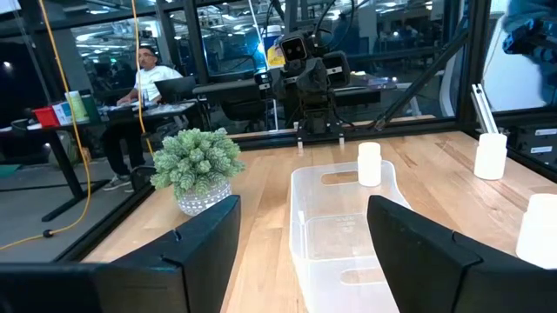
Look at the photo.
Please verify whether the lens is less than 1.1 meters from pixel (158,84).
No
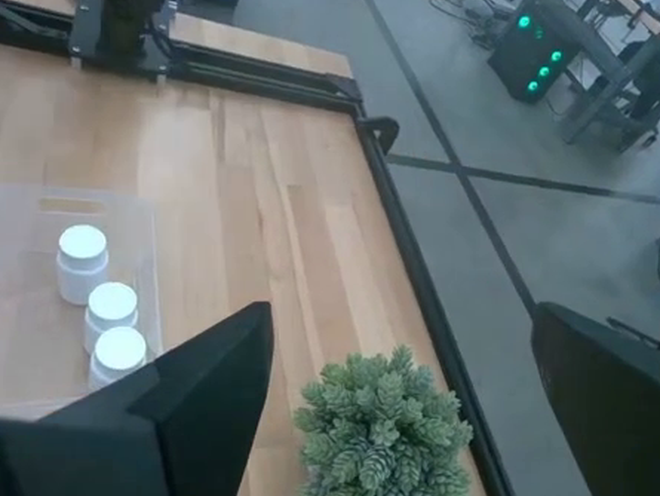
Please verify whether the lens is less than 5 meters from pixel (601,284).
Yes
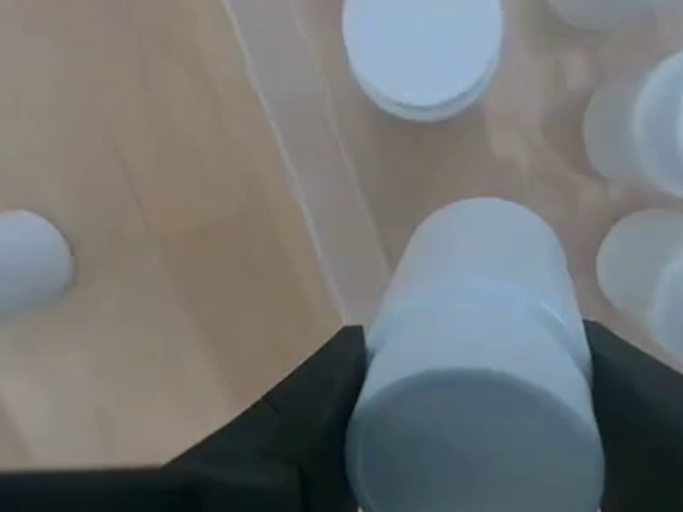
Please verify whether the lens is less than 0.5 meters from pixel (77,113).
Yes
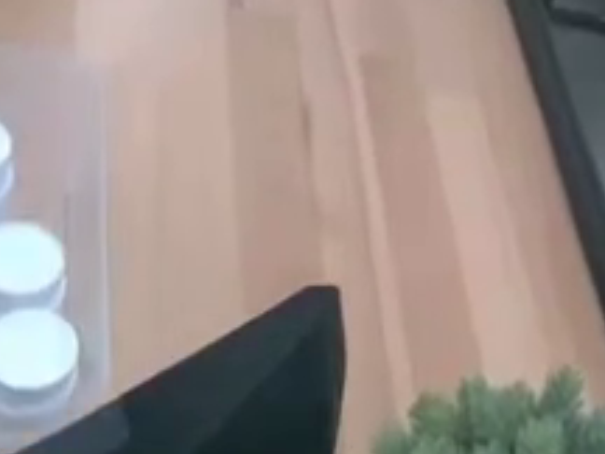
Please verify whether the lens is less than 1 meter from pixel (379,105).
Yes
